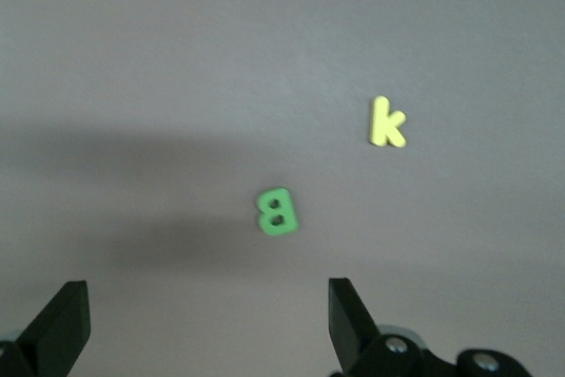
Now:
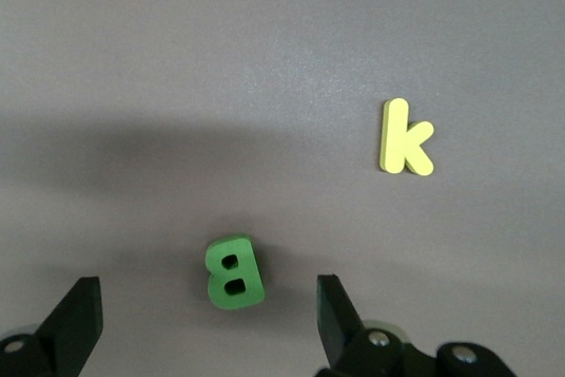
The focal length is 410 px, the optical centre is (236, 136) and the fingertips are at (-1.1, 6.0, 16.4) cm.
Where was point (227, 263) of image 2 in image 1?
[272, 204]
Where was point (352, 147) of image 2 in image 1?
[351, 128]
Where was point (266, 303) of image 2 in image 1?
[297, 232]
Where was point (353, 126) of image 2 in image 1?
[352, 114]
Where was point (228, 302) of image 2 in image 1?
[273, 230]
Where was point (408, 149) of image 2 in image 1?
[388, 130]
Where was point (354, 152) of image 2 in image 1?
[353, 132]
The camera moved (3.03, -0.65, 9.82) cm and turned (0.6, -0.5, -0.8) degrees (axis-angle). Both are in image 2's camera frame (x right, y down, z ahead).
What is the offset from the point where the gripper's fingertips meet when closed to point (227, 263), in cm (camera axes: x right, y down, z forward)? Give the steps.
Same point in image 1: (272, 204)
Lens distortion: small
Corrected for the turn = (272, 204) rotated by (-0.6, 0.5, 0.8) degrees = (275, 209)
Shift in y = 209 - 263 = -54 px
Pixels from centre = 209 - 136 = 73 px
Depth = (focal length * move down - pixels from centre * move ahead) / shift = (410 * (-0.65) - 73 * 9.82) / (-54) = (-266.5 - 716.86) / (-54) = -983.36 / (-54) = 18.2 cm
Right of the camera = (x - centre x) * depth / focal length = (227 - 236) * 18.2 / 410 = -0.4 cm
Down from the camera = (y - centre y) * depth / focal length = (263 - 136) * 18.2 / 410 = 5.6 cm
From the fingertips = (right, down, depth) - fingertips = (-0.4, 5.6, 18.2) - (-1.1, 6.0, 16.4) = (0.7, -0.4, 1.8) cm
Would closing now pinch that exact spot? no
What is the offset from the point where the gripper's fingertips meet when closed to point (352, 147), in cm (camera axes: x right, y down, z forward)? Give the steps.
Same point in image 1: (351, 128)
Lens distortion: small
Corrected for the turn = (351, 128) rotated by (-0.6, 0.5, 0.8) degrees = (355, 134)
Shift in y = 134 - 147 = -13 px
Pixels from centre = 134 - 136 = -2 px
Depth = (focal length * move down - pixels from centre * move ahead) / shift = (410 * (-0.65) - (-2) * 9.82) / (-13) = (-266.5 - (-19.64)) / (-13) = -246.86 / (-13) = 19.0 cm
Right of the camera = (x - centre x) * depth / focal length = (352 - 236) * 19.0 / 410 = 5.4 cm
Down from the camera = (y - centre y) * depth / focal length = (147 - 136) * 19.0 / 410 = 0.5 cm
From the fingertips = (right, down, depth) - fingertips = (5.4, 0.5, 19.0) - (-1.1, 6.0, 16.4) = (6.5, -5.5, 2.6) cm
Would closing now pinch that exact spot? no
